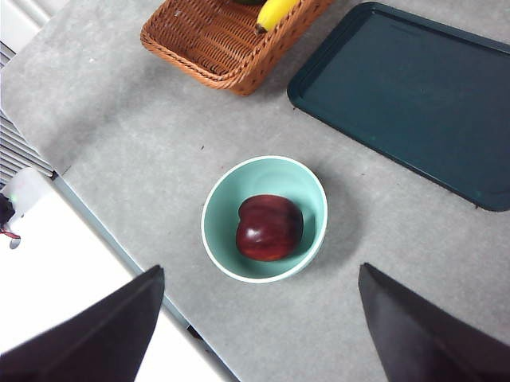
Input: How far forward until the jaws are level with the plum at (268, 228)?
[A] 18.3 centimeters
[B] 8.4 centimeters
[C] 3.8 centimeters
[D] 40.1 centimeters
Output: A
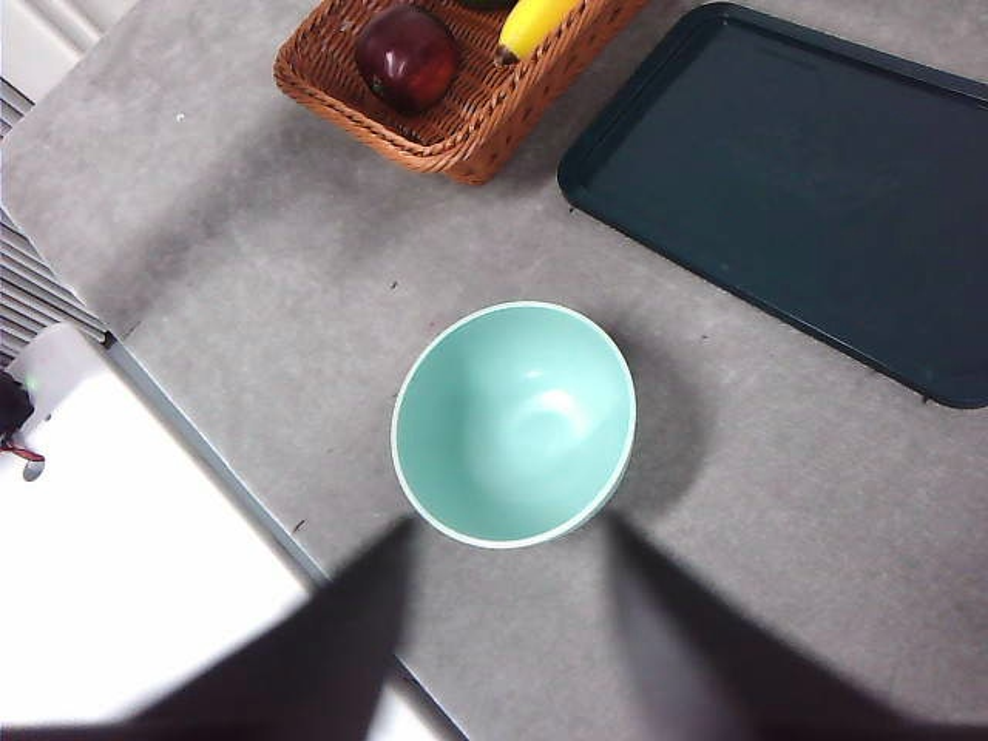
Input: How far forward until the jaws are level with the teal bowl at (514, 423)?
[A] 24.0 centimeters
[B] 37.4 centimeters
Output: A
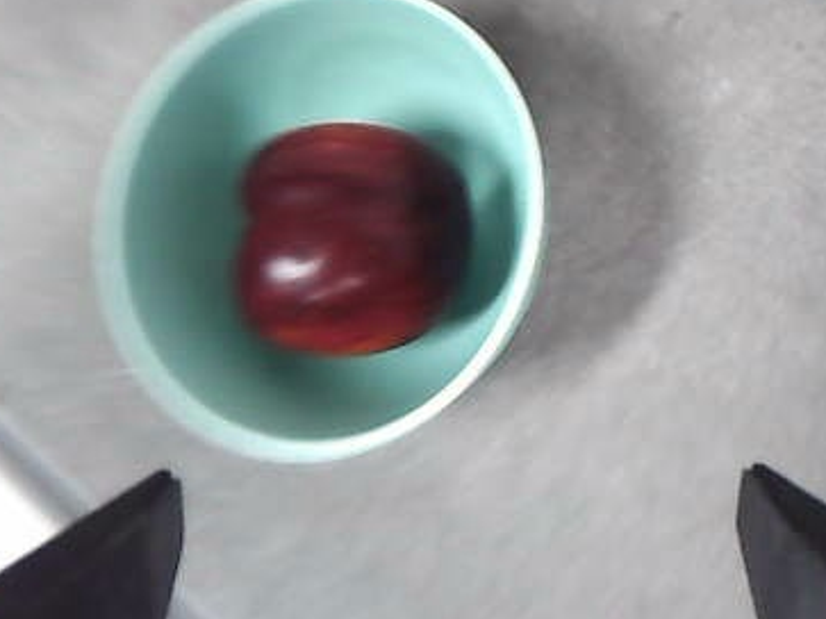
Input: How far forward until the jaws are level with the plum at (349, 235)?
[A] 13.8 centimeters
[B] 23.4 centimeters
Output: A
